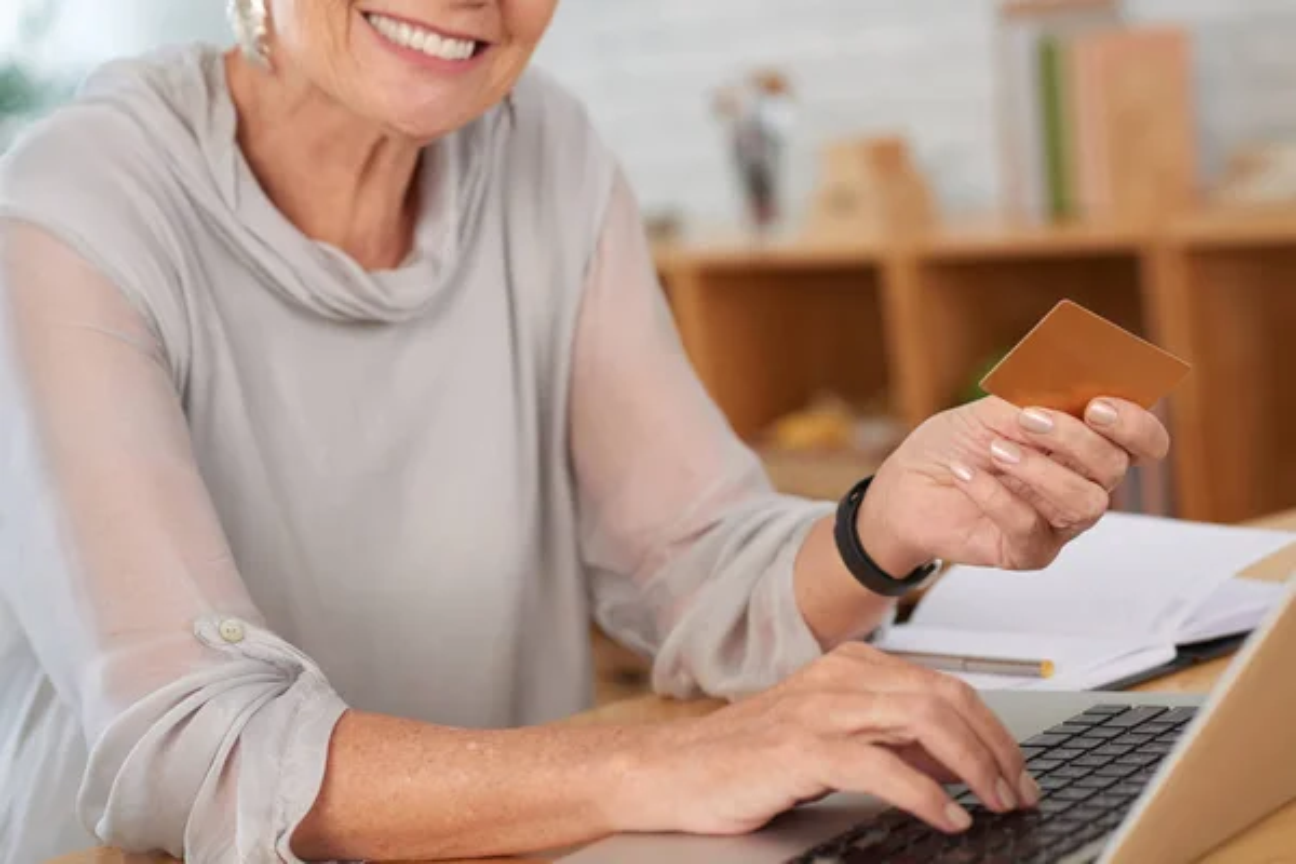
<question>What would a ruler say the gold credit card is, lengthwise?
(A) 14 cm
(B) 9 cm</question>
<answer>B</answer>
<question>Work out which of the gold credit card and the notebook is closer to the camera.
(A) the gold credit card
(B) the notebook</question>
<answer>A</answer>
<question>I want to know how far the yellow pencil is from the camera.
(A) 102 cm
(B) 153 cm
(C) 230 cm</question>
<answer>B</answer>
